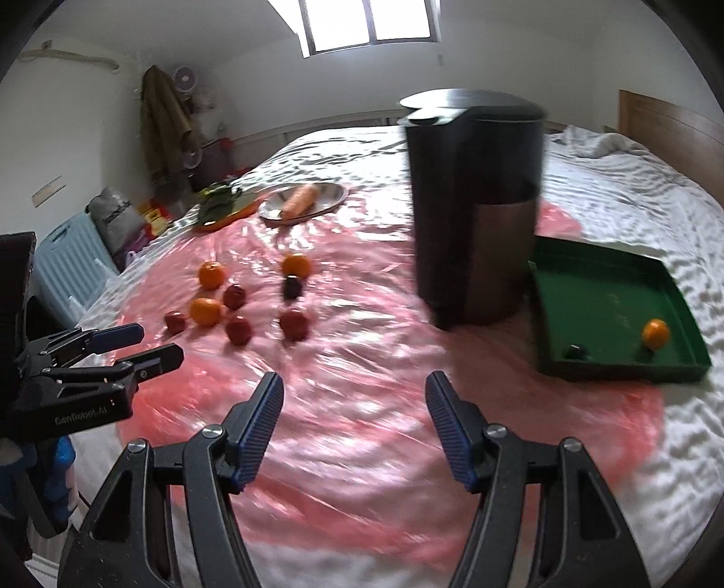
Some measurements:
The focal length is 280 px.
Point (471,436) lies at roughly 3 inches from the camera.
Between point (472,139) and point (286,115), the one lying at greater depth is point (286,115).
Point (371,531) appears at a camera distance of 5 inches.
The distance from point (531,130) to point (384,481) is 11 inches.
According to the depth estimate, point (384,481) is 6 inches from the camera.
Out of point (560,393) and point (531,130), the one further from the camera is point (560,393).
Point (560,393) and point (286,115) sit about 90 inches from each other.
